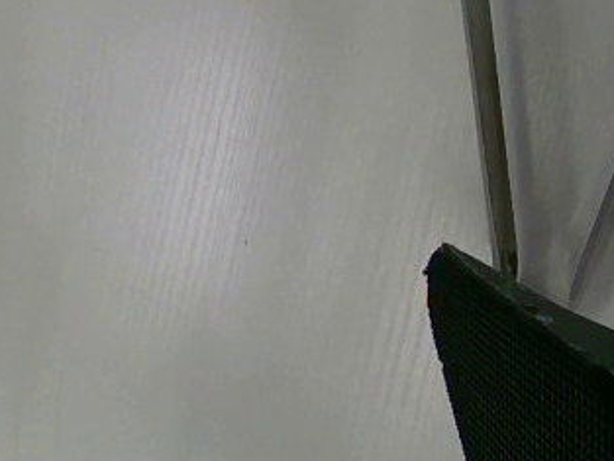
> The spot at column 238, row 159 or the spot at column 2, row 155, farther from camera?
the spot at column 2, row 155
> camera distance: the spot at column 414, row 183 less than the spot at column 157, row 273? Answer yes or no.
yes
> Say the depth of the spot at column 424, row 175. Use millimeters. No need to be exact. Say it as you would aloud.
two hundred fifty-five millimetres
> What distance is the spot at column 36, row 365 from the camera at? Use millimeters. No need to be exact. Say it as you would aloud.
three hundred fifty-two millimetres
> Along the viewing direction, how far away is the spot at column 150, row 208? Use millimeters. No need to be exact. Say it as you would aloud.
three hundred ten millimetres
